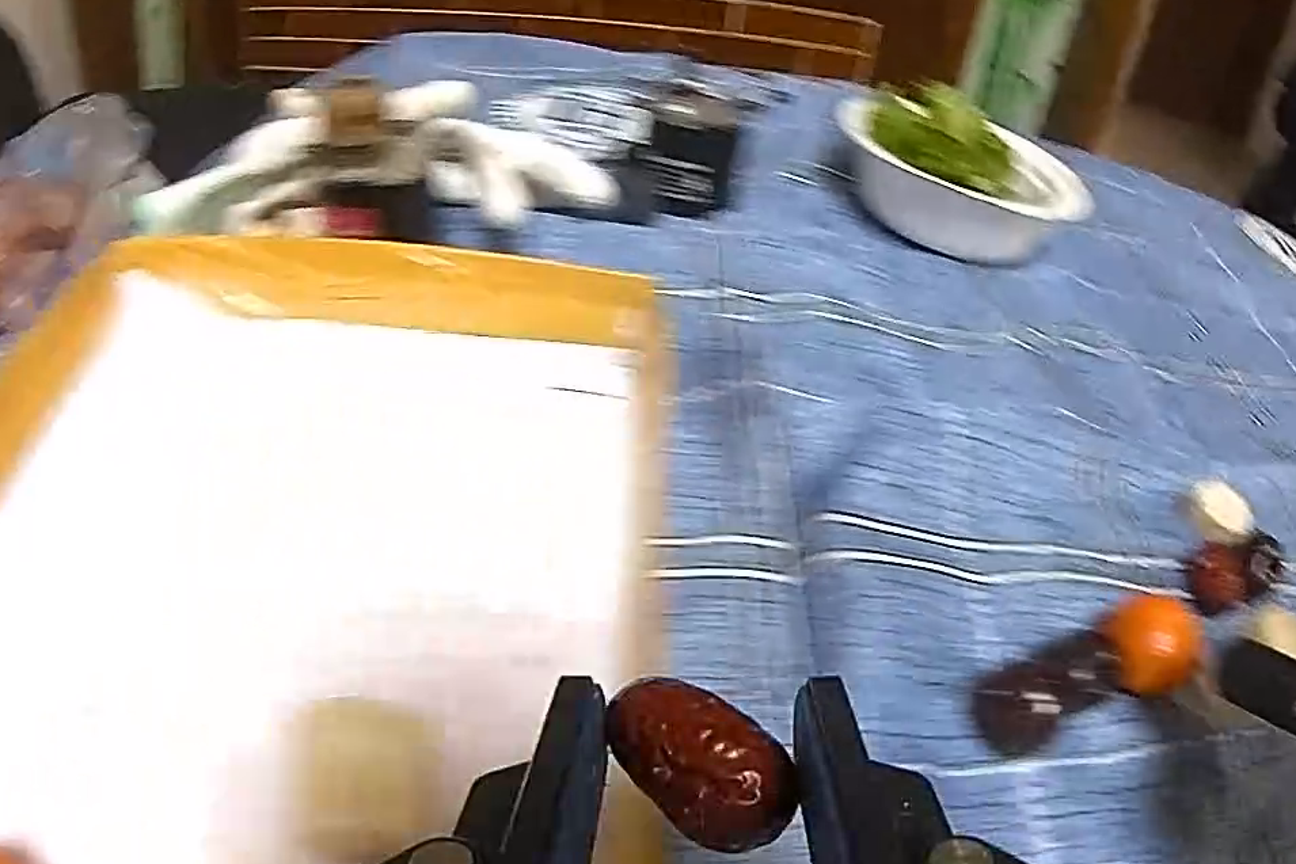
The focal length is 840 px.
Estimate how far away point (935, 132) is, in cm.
43.2
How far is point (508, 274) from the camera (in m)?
0.30
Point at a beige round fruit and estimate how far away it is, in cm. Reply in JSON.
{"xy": [361, 776], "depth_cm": 15.9}
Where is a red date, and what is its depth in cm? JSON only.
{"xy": [700, 783], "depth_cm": 10.9}
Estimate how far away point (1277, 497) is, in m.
0.34
